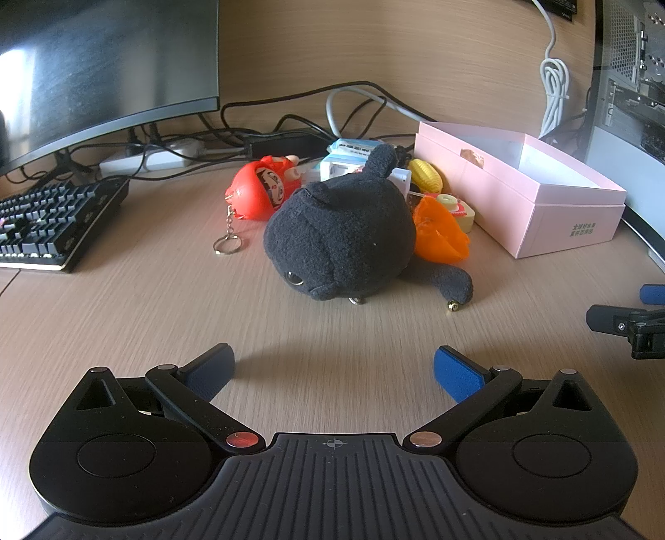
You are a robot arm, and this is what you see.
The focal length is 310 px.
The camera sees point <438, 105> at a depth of 40 centimetres.
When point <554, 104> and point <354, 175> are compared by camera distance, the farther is point <554, 104>.
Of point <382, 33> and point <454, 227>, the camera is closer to point <454, 227>.
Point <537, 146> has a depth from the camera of 35 centimetres.
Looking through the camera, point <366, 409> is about 13 centimetres away.
